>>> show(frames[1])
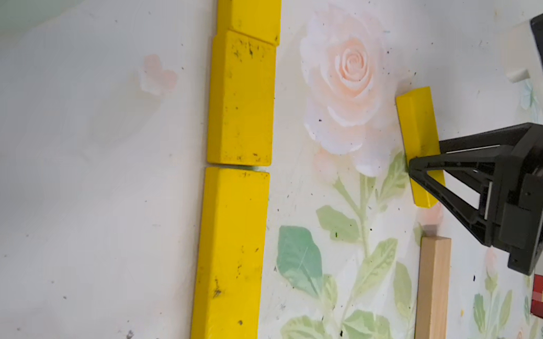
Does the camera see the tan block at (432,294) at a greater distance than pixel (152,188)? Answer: Yes
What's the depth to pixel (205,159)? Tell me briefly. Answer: 17.2 cm or so.
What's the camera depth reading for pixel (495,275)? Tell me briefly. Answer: Roughly 38.2 cm from the viewpoint.
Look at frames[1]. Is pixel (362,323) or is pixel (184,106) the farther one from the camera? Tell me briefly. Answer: Pixel (362,323) is further.
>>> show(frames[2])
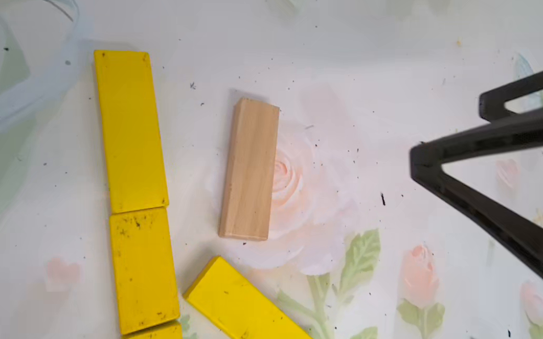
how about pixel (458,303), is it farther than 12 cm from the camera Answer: Yes
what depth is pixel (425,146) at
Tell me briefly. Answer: About 15.1 cm from the camera.
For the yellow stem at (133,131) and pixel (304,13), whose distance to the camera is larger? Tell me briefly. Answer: Pixel (304,13) is farther.
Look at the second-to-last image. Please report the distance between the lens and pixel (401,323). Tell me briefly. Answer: I'd estimate 27.0 cm.
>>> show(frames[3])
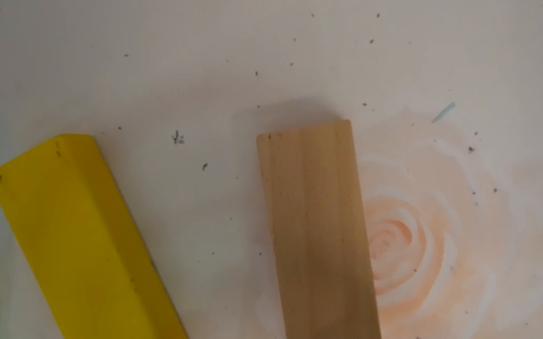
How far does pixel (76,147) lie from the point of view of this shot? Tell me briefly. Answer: I'd say 12.5 cm.
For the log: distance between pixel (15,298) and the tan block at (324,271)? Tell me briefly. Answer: About 12.3 cm, straight-line.
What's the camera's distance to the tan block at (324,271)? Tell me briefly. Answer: 10.6 cm, roughly.
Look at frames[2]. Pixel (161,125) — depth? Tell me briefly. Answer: I'd say 23.4 cm.
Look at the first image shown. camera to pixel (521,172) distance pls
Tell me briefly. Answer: The camera is 20.6 cm from pixel (521,172).
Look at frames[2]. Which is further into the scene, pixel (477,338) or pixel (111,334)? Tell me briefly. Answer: My answer is pixel (477,338).
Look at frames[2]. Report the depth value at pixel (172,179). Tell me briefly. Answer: I'd say 23.0 cm.
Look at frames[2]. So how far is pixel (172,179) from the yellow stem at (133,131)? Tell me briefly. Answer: About 3.5 cm.
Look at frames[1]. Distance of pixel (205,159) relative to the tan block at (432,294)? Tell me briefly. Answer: ~22.0 cm
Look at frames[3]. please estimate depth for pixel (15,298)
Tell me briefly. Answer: It's about 15.0 cm away.
